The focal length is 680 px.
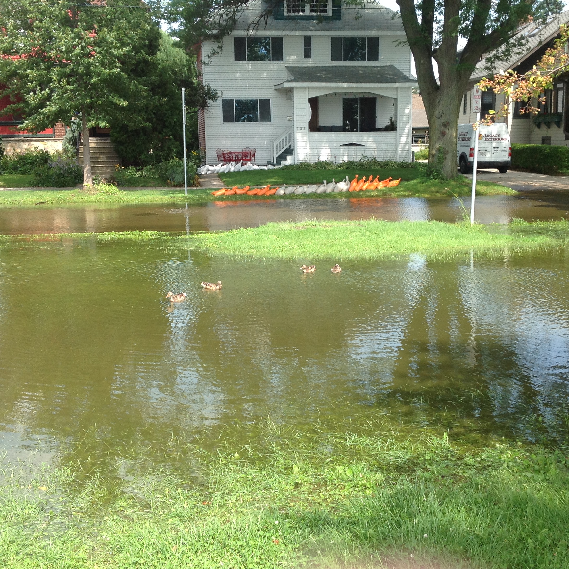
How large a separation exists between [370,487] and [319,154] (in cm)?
3001

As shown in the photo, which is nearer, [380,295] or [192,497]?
[192,497]

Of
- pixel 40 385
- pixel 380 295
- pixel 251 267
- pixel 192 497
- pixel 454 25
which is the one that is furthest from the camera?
pixel 454 25

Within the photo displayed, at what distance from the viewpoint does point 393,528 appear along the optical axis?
3.57 meters

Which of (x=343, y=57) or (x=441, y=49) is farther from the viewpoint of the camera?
(x=343, y=57)

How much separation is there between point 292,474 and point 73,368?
3.10m

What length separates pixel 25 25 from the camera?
76.1 feet

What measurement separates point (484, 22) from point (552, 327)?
17.6 metres

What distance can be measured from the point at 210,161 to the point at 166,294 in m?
25.9

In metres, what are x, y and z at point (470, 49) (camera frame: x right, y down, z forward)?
(6.51, -8.20, 23.85)

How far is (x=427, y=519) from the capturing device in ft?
11.8

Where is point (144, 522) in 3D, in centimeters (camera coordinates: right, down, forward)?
(-77, 131, 376)

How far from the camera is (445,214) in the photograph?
17.7m

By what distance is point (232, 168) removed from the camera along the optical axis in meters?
31.8

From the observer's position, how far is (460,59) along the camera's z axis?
24.7 metres

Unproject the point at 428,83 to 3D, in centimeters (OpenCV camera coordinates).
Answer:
(530, -742, 2521)

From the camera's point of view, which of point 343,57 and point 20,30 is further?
point 343,57

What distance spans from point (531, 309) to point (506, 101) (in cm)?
261

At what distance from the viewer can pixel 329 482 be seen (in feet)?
13.9

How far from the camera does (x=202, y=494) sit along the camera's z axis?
4.14m

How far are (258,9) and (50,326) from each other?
3017 centimetres

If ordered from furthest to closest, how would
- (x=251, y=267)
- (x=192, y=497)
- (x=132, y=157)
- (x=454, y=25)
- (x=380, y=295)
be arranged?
1. (x=132, y=157)
2. (x=454, y=25)
3. (x=251, y=267)
4. (x=380, y=295)
5. (x=192, y=497)

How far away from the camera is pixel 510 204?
20.1m
